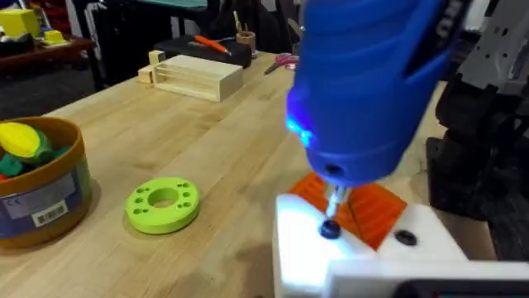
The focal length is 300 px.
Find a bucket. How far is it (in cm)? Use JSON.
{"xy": [46, 194], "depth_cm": 30.4}
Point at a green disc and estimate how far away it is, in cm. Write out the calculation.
Pixel: (162, 207)
Edges: (125, 208), (198, 203)
Apparent size = sqrt((198 - 125)**2 + (208 - 203)**2) = 73 px
Actual size ~ 8.5 cm
Depth = focal length * actual size / apparent size = 300 * 8.5 / 73 = 34.9 cm
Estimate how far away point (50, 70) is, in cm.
318.8
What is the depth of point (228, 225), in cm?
37.0
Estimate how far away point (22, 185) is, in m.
0.28
